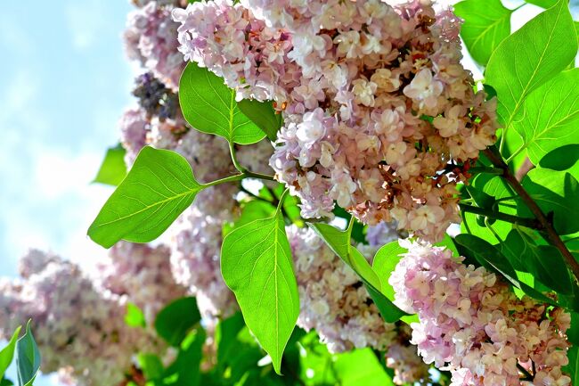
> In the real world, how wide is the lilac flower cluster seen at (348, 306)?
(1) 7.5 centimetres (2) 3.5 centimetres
1
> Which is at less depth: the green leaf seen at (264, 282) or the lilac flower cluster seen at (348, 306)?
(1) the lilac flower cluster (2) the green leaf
2
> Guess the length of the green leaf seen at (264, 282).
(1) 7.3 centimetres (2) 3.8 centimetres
1
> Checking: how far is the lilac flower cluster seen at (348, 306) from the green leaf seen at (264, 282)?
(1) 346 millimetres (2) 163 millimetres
2
